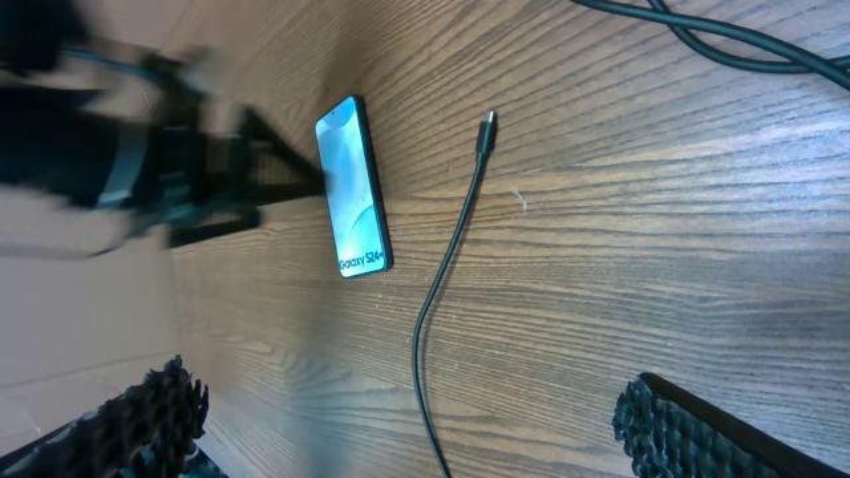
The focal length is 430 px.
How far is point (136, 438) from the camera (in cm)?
7.2
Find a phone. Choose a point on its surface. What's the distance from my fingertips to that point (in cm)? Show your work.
Where the fingertips would meet: at (420, 395), depth ≈ 9.5 cm
Phone: at (355, 206), depth ≈ 38.1 cm
Ahead = object depth - fingertip depth = 38.1 - 9.5 = 28.6 cm
Right of the fingertips ≈ -5.8 cm
Down from the fingertips ≈ -6.2 cm
Straight-line distance = sqrt(ahead^2 + right^2 + down^2) = sqrt(28.6^2 + (-5.8)^2 + (-6.2)^2) = 29.8 cm
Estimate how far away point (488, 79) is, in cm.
28.0
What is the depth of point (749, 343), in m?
0.190
